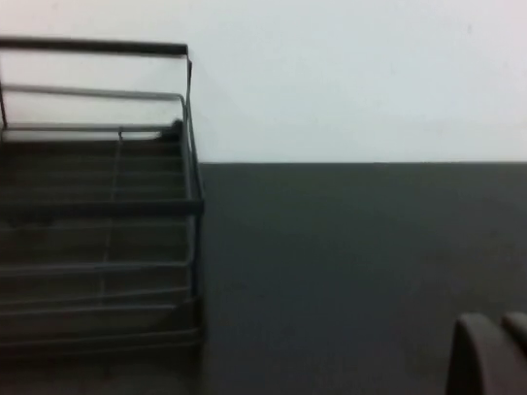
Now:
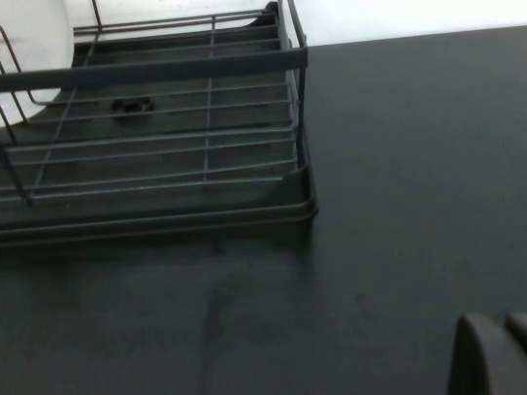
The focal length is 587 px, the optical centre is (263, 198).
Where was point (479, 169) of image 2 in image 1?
[354, 300]
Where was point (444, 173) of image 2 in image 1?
[324, 302]
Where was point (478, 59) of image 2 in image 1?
[358, 190]
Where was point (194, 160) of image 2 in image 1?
[91, 278]
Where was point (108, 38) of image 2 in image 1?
[13, 138]
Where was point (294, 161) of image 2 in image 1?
[188, 289]
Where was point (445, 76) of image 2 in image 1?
[330, 204]
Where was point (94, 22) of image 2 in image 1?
[0, 121]
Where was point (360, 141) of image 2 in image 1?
[251, 265]
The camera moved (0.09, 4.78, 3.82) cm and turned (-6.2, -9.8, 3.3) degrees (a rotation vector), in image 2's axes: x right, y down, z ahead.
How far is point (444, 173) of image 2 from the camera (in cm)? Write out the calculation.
Match in image 1: (324, 302)
Lens distortion: small
With the camera's turn undone = (324, 302) rotated by (6.2, 9.8, -3.3) degrees = (431, 233)
Parallax in y = 233 - 173 = 60 px
Pixels from centre = 233 - 198 = 35 px
Depth = (focal length × move down - pixels from centre × move ahead) / parallax = (587 × 4.78 - 35 × 3.82) / 60 = (2805.86 - 133.7) / 60 = 2672.16 / 60 = 44.5 cm
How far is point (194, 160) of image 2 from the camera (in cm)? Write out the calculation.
Match in image 1: (91, 278)
Lens distortion: small
With the camera's turn undone = (91, 278) rotated by (6.2, 9.8, -3.3) degrees = (200, 219)
Parallax in y = 219 - 160 = 59 px
Pixels from centre = 219 - 198 = 21 px
Depth = (focal length × move down - pixels from centre × move ahead) / parallax = (587 × 4.78 - 21 × 3.82) / 59 = (2805.86 - 80.22) / 59 = 2725.64 / 59 = 46.2 cm
